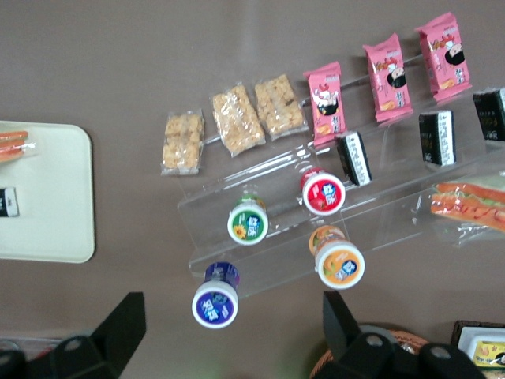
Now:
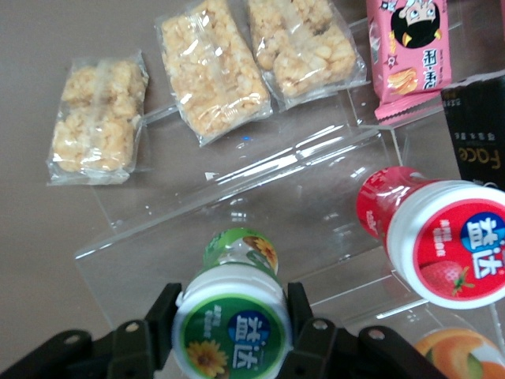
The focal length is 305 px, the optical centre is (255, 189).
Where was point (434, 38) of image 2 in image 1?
[336, 111]
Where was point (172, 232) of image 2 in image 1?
[214, 200]
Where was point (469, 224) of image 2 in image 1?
[324, 186]
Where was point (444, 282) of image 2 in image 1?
[317, 205]
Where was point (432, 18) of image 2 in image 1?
[334, 103]
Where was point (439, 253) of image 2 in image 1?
[315, 196]
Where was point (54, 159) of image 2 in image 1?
[163, 162]
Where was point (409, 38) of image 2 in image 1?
[325, 111]
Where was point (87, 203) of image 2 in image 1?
[170, 184]
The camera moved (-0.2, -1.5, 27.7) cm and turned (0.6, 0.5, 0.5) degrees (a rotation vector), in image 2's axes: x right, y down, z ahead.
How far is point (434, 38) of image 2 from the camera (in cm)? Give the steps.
Match in image 1: (336, 111)
Lens distortion: small
With the camera's turn undone = (336, 111) rotated by (-0.6, -0.5, -0.5) degrees = (332, 114)
Parallax in x = 332 − 434 = -102 px
Pixels from centre = 332 − 255 = 77 px
Depth = (focal length × move right − pixels from centre × move ahead) ÷ parallax = (305 × (-0.2) − 77 × 27.7) ÷ (-102) = (-61 − 2132.9) ÷ (-102) = -2193.9 ÷ (-102) = 21.5 cm
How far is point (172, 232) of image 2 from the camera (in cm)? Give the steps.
Match in image 1: (214, 200)
Lens distortion: small
With the camera's turn undone = (214, 200) rotated by (-0.6, -0.5, -0.5) degrees = (211, 204)
Parallax in x = 211 − 172 = 39 px
Pixels from centre = 211 − 255 = -44 px
Depth = (focal length × move right − pixels from centre × move ahead) ÷ parallax = (305 × (-0.2) − (-44) × 27.7) ÷ 39 = (-61 − (-1218.8)) ÷ 39 = 1157.8 ÷ 39 = 29.7 cm
